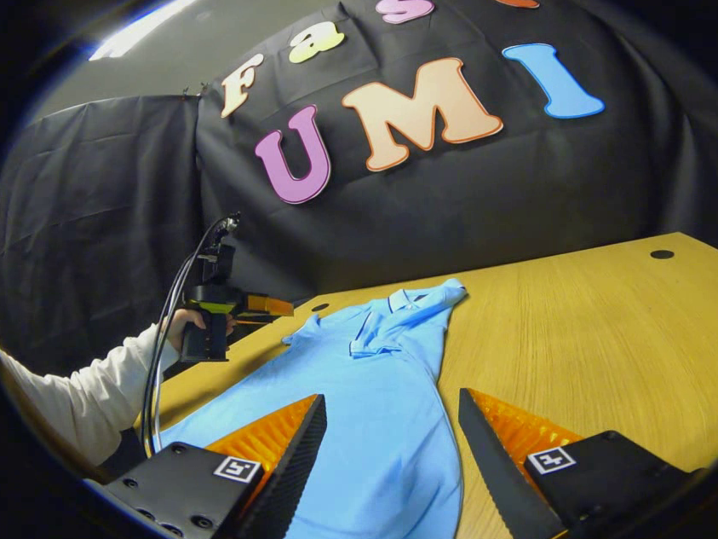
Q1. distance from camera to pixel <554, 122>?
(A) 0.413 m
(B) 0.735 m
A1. A

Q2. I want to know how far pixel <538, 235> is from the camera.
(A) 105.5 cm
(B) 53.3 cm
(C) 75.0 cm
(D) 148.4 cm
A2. B

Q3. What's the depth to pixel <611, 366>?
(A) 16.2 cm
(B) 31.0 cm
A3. A

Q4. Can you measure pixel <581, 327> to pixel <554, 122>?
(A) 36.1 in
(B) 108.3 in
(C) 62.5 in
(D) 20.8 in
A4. D

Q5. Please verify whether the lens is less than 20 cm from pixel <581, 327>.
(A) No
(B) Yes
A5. A

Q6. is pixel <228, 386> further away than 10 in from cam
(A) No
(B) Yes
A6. B

